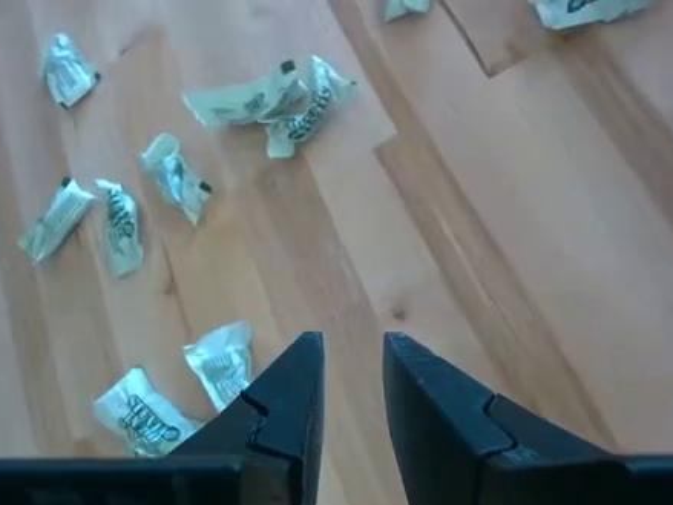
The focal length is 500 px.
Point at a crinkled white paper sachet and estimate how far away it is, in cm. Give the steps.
Location: (137, 413)
Opposite edges: (122, 437), (164, 399)
Apparent size = √((164 − 122)² + (437 − 399)²) = 57 px
True size ≈ 2.5 cm
Distance = focal length × true size ÷ apparent size = 500 × 2.5 ÷ 57 = 21.9 cm
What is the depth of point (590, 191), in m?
0.19
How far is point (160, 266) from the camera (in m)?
0.26
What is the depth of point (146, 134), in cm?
28.0
